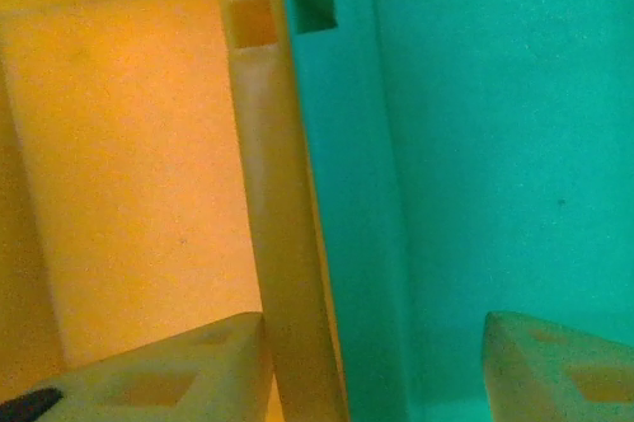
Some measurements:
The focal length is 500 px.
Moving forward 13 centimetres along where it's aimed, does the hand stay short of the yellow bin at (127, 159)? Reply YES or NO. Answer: NO
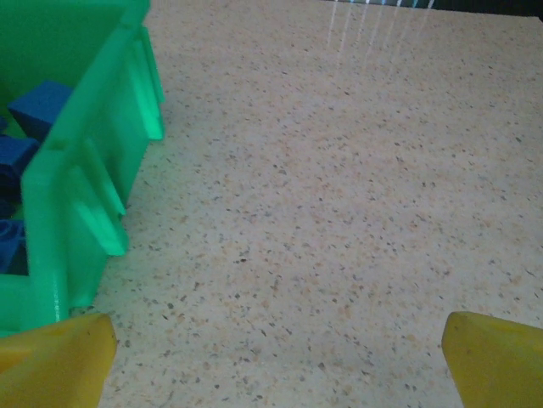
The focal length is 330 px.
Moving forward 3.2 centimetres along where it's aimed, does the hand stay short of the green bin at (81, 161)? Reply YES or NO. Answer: YES
